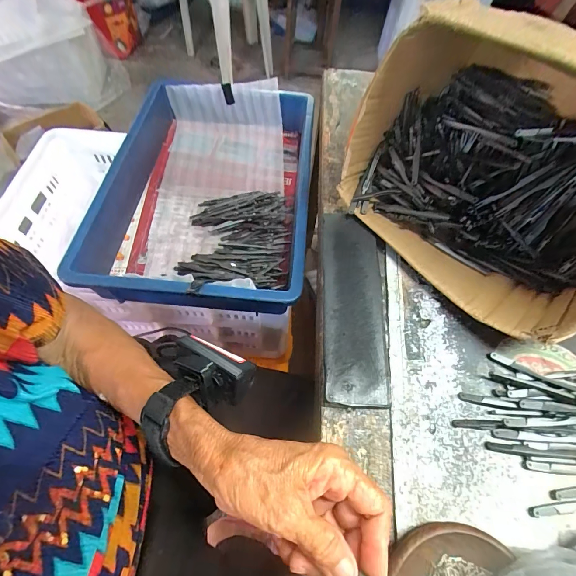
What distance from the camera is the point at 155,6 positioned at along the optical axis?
1.59 metres

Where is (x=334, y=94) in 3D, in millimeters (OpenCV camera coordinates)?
(74, -306, 512)

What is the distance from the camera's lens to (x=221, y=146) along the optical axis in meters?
0.58

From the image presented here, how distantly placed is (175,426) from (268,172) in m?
0.45

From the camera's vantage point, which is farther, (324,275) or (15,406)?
(324,275)

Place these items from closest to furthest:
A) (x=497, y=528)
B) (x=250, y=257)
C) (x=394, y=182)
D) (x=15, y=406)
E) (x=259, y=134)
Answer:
1. (x=15, y=406)
2. (x=497, y=528)
3. (x=394, y=182)
4. (x=250, y=257)
5. (x=259, y=134)

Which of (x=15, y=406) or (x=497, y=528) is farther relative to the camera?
(x=497, y=528)

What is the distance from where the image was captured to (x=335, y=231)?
0.36 m

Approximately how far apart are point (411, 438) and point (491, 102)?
1.157 ft

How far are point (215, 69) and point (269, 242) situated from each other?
127.6 cm

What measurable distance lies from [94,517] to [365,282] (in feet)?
0.99

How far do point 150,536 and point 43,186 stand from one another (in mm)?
592

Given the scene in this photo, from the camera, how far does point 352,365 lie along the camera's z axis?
0.957ft

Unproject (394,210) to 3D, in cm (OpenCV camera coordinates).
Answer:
(11.9, -8.6, 36.1)

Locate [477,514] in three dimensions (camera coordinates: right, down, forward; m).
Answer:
(0.146, 0.174, 0.249)

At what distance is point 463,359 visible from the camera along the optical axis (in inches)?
12.30

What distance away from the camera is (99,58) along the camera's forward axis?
4.571 ft

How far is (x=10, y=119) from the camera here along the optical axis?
132.5cm

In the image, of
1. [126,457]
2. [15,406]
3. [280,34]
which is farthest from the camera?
[280,34]

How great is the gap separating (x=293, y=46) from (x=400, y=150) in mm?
1257

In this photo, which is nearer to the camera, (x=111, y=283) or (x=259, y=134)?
(x=111, y=283)

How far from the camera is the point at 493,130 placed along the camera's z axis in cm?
34.9

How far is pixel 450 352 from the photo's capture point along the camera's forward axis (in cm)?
31.5
